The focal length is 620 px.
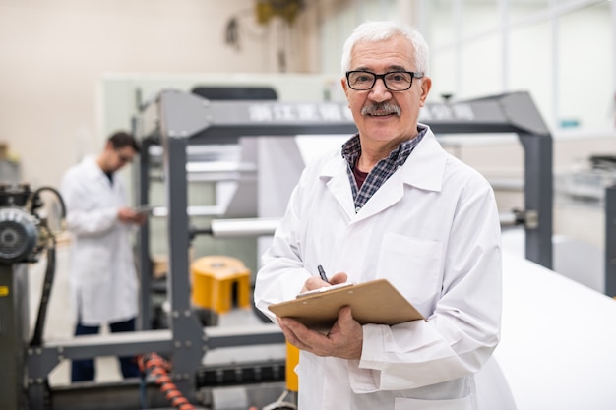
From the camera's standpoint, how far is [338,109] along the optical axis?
7.70ft

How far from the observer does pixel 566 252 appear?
2.94 metres

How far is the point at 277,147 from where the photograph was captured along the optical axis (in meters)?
3.01

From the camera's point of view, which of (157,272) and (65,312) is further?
(65,312)

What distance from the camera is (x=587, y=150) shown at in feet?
13.3

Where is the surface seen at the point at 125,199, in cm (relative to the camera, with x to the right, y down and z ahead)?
(-111, -4, 378)

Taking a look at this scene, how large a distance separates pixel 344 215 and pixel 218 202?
130 inches

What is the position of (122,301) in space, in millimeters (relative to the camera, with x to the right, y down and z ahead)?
(-1038, 540, 3486)

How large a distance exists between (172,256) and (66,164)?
301 inches

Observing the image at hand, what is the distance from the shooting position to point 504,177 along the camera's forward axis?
5031 millimetres

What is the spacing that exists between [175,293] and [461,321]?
123cm

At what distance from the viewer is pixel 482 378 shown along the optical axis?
1.51 meters

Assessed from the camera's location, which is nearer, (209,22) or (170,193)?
(170,193)

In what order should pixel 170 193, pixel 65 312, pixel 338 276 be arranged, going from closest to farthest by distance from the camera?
pixel 338 276 → pixel 170 193 → pixel 65 312

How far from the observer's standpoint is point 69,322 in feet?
17.5

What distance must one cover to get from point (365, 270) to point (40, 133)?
8.75m

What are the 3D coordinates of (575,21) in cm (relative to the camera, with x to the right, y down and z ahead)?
(191, -132, 445)

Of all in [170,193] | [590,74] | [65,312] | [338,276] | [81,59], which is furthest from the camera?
[81,59]

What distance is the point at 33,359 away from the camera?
2115 millimetres

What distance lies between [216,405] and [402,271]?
4.36 feet

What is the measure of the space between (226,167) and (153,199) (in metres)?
1.02

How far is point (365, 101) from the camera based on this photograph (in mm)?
1266
